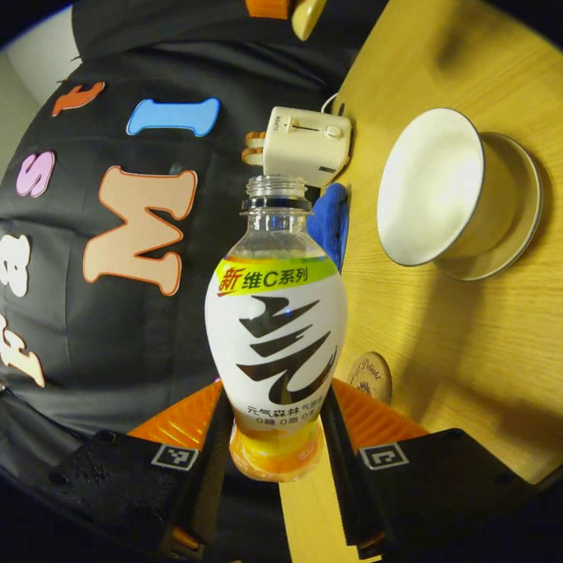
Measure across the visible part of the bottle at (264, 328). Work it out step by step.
Actual size ≈ 5.0 cm
Endpoints: (206, 328), (344, 328)
Size in pixels = 344 - 206 = 138 px
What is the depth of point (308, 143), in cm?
42.3
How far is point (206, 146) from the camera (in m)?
0.66
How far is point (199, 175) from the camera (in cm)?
68.1
